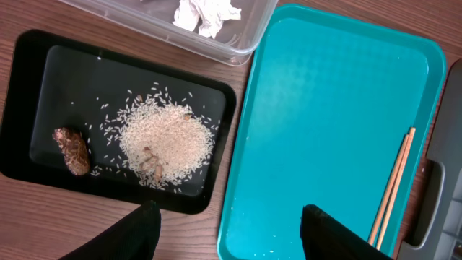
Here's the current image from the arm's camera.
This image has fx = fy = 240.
Query: Looking at the fingertips, which is closer: the chopstick seen at [400, 163] or the teal tray seen at [347, 79]?
Result: the teal tray
Query: How far should the end effector advance along its axis to be level with the black tray seen at [68, 72]? A rough figure will do.
Result: 10 in
Query: Left or right of the gripper: the black tray seen at [68, 72]?
Result: left
